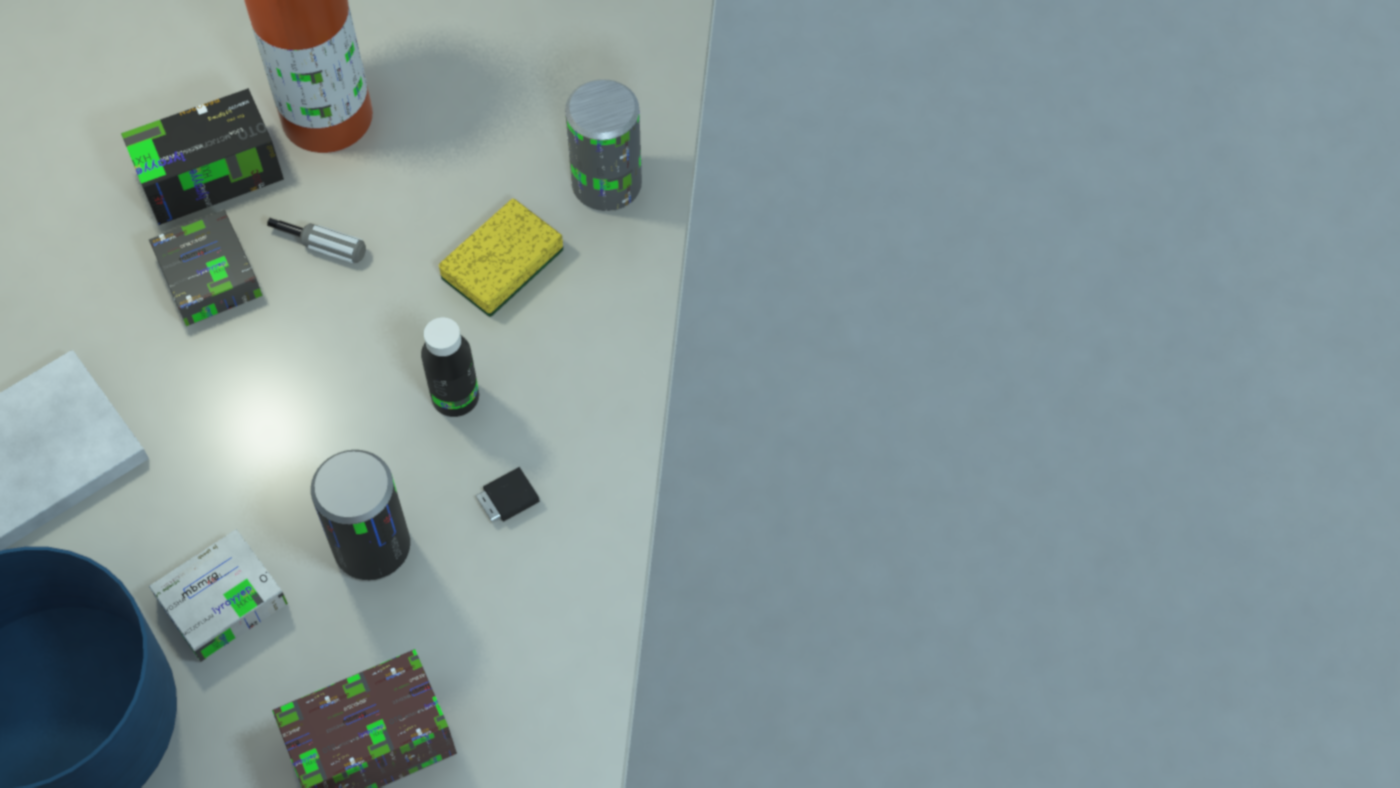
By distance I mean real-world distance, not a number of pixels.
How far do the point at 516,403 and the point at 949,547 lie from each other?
1055 millimetres

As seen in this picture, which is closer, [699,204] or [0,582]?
[0,582]

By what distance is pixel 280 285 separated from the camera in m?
1.823

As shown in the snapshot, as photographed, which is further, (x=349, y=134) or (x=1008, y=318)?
(x=1008, y=318)

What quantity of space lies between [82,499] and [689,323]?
49.21 inches

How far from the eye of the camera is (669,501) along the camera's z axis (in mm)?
2705

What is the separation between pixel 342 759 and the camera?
1.541 meters

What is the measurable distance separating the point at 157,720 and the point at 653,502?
0.446 metres

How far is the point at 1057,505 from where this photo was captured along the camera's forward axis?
2706 mm

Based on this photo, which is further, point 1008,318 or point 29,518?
point 1008,318

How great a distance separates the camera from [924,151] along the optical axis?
298.4 centimetres

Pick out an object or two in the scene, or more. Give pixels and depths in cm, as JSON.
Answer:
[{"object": "screwdriver", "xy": [324, 240], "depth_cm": 182.0}, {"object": "can", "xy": [361, 514], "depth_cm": 157.9}]

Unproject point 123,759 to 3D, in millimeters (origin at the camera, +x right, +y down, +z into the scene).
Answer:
(-444, 282, 1537)

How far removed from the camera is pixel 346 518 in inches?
62.14

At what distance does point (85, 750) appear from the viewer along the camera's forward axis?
1.608 meters

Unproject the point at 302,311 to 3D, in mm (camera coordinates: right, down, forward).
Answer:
(-361, -75, 1810)

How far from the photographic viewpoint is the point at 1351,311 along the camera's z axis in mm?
2855
